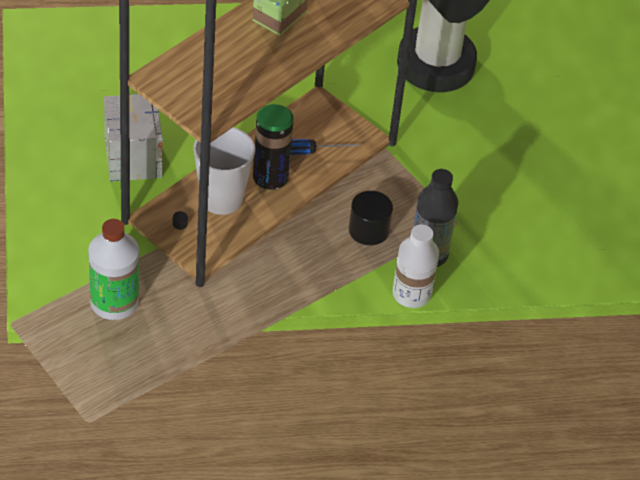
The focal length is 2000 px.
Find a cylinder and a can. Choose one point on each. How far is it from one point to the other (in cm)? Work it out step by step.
Cylinder: at (370, 217), depth ~ 284.8 cm
Can: at (272, 146), depth ~ 285.3 cm
Difference across the image ~ 17.3 cm
Depth difference = 285.3 - 284.8 = 0.5 cm
Distance = sqrt(difference across the image**2 + depth difference**2) = sqrt(17.3**2 + 0.5**2) = 17.3 cm
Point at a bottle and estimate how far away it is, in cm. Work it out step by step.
Location: (416, 268)
Edges: (397, 263), (435, 269)
Size in the image = sqrt((435 - 397)**2 + (269 - 263)**2) = 38 px
Real size ~ 5.2 cm
Distance = focal length * real size / size in the image = 2000 * 5.2 / 38 = 273.7 cm
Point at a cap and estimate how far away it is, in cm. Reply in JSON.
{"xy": [180, 220], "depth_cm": 285.9}
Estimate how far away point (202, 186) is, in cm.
265.2
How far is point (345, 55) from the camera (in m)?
3.13
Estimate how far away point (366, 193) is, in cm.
287.7
